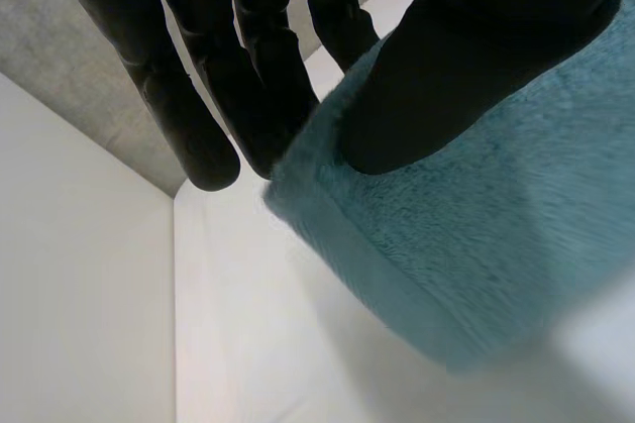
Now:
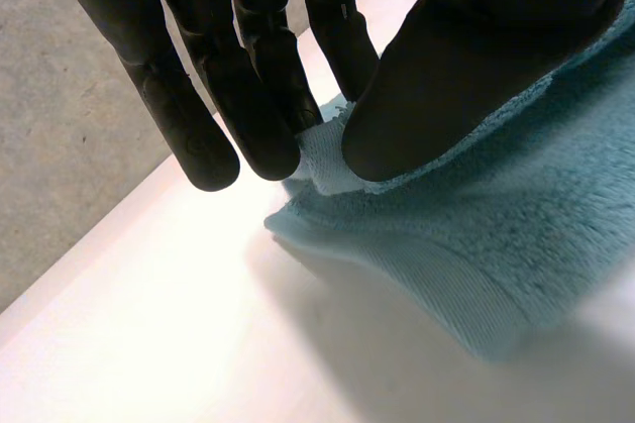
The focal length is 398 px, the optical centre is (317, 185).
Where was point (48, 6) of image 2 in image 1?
out of view
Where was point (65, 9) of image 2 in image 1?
out of view
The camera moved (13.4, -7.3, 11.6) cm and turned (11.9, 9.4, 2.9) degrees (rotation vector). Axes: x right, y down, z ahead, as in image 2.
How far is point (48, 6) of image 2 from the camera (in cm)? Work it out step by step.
Same point in image 1: out of view, so can't triangulate
Estimated depth ≈ 51.7 cm
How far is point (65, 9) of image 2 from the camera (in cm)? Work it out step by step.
Same point in image 1: out of view, so can't triangulate
Estimated depth ≈ 52.6 cm
